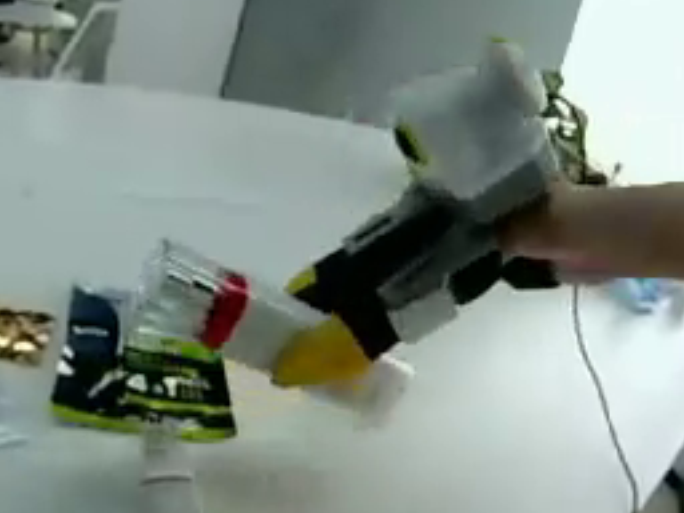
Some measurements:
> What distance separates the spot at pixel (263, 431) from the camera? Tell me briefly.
Around 0.35 m.
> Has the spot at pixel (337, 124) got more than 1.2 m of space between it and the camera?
Yes
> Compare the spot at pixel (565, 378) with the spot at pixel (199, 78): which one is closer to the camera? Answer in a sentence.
The spot at pixel (565, 378) is closer.
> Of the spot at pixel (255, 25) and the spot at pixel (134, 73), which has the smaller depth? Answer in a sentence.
Pretty sure it's the spot at pixel (134, 73).
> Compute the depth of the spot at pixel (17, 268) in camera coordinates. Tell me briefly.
About 0.41 m from the camera.
